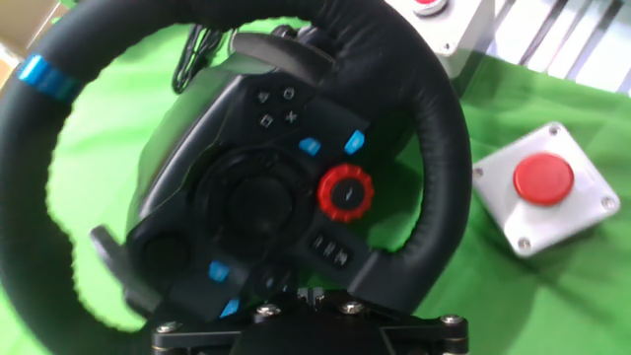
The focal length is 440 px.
- Find the distance between the spot at (497, 199) and the camera. Report lengths in mm. Leave out the unit.
= 312
- Find the distance between the spot at (592, 236) and the camera. Report lengths in mm. Leave out the unit.
= 342
- Find the distance between the red dial at (345, 192) and the camera. Report lengths in mm. Leave out the unit.
= 280
- Find the distance between the spot at (600, 136) and the camera. Report lengths in mm. Leave out the unit.
= 356
- Find the distance between the spot at (575, 259) and the camera. Report lengths in mm. Leave out the unit.
= 343
- Find the distance between the spot at (384, 52) and the camera. Report lengths in mm. Leave out the unit.
= 248
- What's the distance from my viewpoint to the spot at (178, 319), in mm? Leave out the unit.
= 269
